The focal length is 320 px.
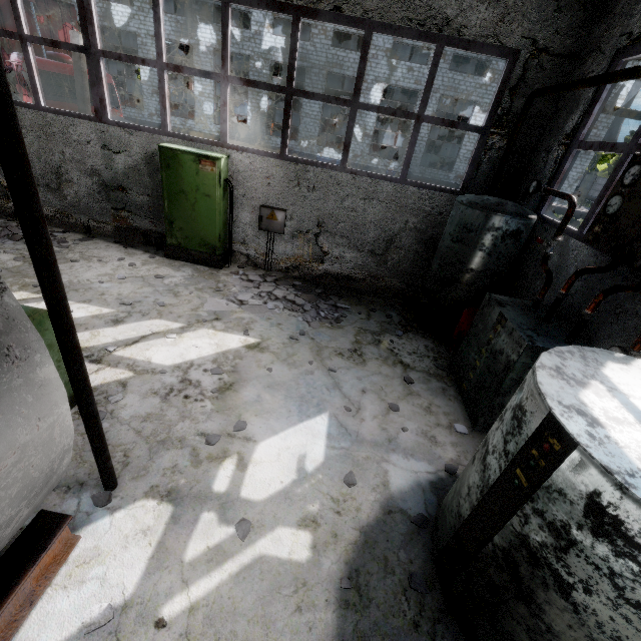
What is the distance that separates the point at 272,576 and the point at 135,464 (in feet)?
6.04

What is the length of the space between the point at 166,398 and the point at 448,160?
117 feet

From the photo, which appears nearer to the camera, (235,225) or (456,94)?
(235,225)

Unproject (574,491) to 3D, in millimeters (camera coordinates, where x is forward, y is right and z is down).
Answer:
(1854, 1469, 988)

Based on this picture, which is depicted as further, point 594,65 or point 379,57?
point 379,57

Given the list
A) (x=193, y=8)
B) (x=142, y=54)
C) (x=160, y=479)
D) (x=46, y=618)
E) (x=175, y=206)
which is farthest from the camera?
(x=142, y=54)

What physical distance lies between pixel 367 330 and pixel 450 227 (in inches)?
100

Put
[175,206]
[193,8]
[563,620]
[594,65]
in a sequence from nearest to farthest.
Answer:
[563,620] < [594,65] < [175,206] < [193,8]

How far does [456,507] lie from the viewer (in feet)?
9.75

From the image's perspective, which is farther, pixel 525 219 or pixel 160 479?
pixel 525 219

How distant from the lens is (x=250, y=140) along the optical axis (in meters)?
26.5

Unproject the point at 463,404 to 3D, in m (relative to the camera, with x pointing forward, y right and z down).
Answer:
(5.20, 2.31, 1.36)

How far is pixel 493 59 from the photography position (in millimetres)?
23562

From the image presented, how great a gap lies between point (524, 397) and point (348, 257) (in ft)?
19.5

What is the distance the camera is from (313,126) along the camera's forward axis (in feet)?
88.2

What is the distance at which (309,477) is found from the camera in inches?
145

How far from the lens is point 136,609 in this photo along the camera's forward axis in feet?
8.23

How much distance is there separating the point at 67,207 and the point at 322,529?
30.5 ft

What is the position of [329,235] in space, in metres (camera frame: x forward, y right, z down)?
(7.66, 0.20, -2.02)

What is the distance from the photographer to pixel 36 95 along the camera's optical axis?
22.4 ft

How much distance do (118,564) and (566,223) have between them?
6504 millimetres

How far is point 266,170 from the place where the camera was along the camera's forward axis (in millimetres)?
7070

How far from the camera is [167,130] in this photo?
22.7 feet
